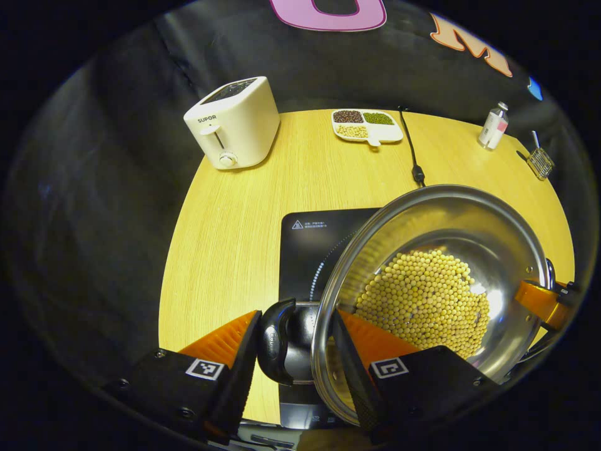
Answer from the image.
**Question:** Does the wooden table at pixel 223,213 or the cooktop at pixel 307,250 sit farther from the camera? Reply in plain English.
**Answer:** The wooden table is further.

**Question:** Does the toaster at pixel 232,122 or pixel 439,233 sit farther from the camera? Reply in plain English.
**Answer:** The toaster at pixel 232,122 is further.

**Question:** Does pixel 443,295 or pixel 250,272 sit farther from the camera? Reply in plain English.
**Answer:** Pixel 250,272 is further.

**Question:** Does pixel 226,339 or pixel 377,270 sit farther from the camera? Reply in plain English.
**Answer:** Pixel 377,270 is further.

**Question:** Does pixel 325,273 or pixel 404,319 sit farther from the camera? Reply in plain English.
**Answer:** Pixel 325,273 is further.

